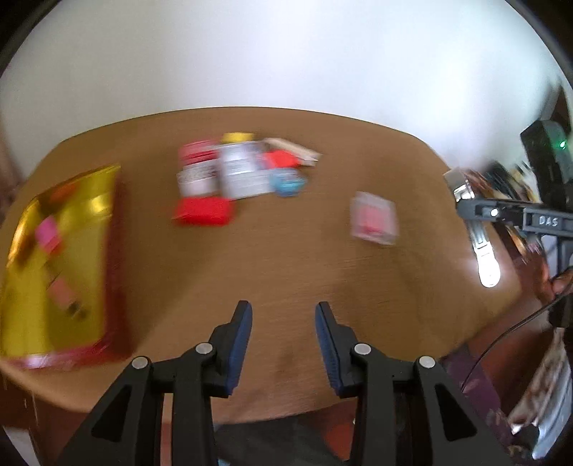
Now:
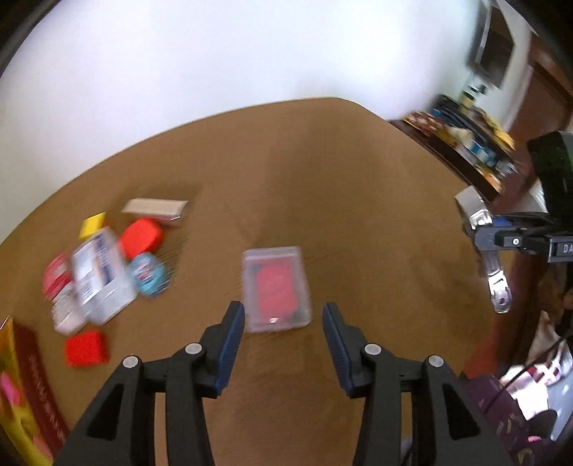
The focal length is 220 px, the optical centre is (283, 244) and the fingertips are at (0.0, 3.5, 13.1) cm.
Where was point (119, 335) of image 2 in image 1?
[246, 212]
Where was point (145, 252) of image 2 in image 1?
[290, 167]
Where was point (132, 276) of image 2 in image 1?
[276, 176]
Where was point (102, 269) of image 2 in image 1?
[256, 161]
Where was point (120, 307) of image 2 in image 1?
[256, 193]
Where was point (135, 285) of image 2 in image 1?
[278, 182]
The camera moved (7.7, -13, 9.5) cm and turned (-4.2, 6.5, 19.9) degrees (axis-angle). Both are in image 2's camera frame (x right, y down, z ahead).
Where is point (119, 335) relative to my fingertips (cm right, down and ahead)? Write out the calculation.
Match in image 1: (246, 212)
Lens distortion: too large to triangulate
Estimated depth ≈ 16.3 cm
Right of the camera ≈ -16.8 cm
Down from the camera ≈ 9.2 cm
Offset = (right, down, depth) - fingertips = (-16.8, 9.2, 16.3) - (0.0, 3.5, 13.1) = (-16.8, 5.7, 3.2) cm
Between the fingers? no
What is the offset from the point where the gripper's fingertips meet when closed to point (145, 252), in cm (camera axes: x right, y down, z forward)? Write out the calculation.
Match in image 1: (290, 167)
Lens distortion: too large to triangulate
Estimated depth ≈ 20.1 cm
Right of the camera ≈ -14.8 cm
Down from the camera ≈ 0.9 cm
Offset = (right, down, depth) - fingertips = (-14.8, 0.9, 20.1) - (0.0, 3.5, 13.1) = (-14.8, -2.6, 7.0) cm
Between the fingers? no
